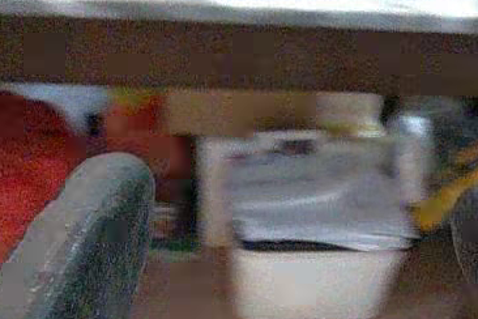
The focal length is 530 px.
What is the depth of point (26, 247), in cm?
6.8
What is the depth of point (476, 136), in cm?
100.9
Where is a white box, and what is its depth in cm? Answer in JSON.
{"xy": [342, 285], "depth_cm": 99.7}
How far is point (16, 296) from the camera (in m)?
0.060
